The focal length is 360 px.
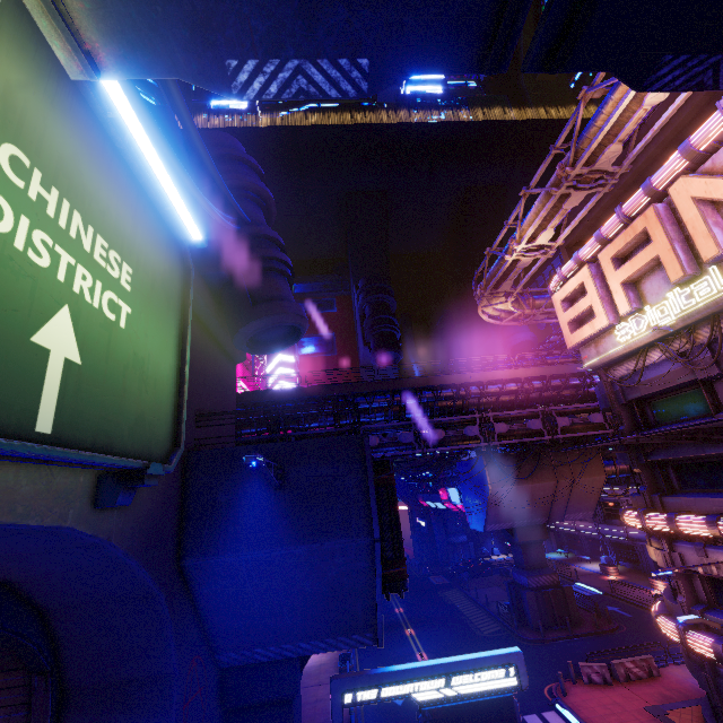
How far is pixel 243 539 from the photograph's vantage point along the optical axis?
30.3 ft

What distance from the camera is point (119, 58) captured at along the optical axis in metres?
3.16

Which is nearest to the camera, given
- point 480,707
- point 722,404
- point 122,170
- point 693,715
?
point 122,170

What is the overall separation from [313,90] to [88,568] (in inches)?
355

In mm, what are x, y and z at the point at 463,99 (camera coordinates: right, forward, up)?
(21741, 76875, 55614)

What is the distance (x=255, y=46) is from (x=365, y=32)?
3.20ft

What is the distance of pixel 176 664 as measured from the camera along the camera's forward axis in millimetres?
8469

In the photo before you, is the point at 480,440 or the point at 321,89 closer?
the point at 321,89

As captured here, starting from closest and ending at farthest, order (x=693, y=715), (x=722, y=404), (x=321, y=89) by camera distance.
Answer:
1. (x=321, y=89)
2. (x=722, y=404)
3. (x=693, y=715)

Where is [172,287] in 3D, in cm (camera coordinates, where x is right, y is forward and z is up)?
(-439, 839, 172)

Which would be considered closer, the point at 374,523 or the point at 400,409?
the point at 374,523

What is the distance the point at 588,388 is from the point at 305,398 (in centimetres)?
2204

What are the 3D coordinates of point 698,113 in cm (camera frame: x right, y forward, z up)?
(1526, 1636, 1122)

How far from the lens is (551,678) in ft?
72.9

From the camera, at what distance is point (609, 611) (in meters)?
31.2

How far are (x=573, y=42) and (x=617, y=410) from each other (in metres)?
20.1

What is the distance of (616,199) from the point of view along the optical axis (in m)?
20.5

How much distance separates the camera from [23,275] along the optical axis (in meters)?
4.25

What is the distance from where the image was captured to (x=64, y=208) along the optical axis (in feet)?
16.6

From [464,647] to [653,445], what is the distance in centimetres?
2154

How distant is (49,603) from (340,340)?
70.4 m

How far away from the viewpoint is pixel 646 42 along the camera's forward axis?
138 inches

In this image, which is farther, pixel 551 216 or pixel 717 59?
pixel 551 216
